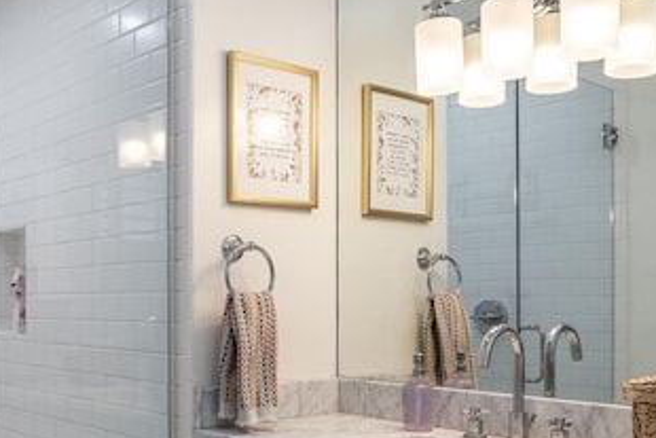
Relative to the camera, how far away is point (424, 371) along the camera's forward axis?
7.59 feet

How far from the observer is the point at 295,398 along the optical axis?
92.6 inches

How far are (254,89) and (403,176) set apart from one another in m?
0.55

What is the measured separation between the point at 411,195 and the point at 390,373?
56 centimetres

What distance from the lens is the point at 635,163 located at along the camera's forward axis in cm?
198

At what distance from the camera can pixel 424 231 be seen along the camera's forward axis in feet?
8.03

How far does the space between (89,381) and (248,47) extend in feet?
3.64

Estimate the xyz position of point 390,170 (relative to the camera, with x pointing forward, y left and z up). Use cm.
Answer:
(254, -19, 15)

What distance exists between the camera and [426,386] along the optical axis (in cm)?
222

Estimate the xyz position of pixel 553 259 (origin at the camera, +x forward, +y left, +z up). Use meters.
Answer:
(2.12, -0.58, -0.11)

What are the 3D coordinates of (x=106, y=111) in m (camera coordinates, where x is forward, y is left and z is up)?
(2.34, 0.68, 0.33)

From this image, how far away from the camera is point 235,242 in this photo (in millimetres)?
2221

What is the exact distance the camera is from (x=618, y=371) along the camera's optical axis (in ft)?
6.37

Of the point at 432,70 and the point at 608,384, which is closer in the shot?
the point at 608,384

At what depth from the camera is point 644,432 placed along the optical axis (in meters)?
1.67

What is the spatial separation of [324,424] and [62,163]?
1.13 meters

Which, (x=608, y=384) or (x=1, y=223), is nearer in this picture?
(x=608, y=384)

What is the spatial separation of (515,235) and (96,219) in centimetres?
121

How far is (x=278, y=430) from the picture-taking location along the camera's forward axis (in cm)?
210

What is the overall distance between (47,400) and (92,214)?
59 cm
